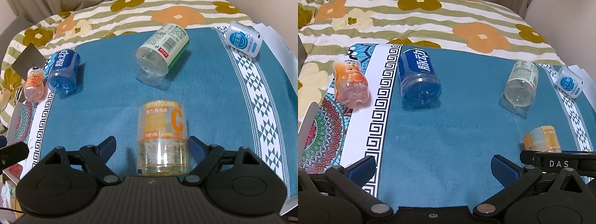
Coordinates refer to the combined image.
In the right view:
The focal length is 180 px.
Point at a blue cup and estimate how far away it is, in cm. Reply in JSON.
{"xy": [418, 78], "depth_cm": 26.3}
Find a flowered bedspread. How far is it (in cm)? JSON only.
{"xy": [412, 18], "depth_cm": 80.7}
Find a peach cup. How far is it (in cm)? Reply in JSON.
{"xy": [351, 83], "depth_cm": 24.7}
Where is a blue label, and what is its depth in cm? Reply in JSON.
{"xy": [568, 81], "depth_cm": 33.8}
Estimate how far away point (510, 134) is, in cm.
29.2
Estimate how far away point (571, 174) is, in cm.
7.6
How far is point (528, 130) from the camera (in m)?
0.300
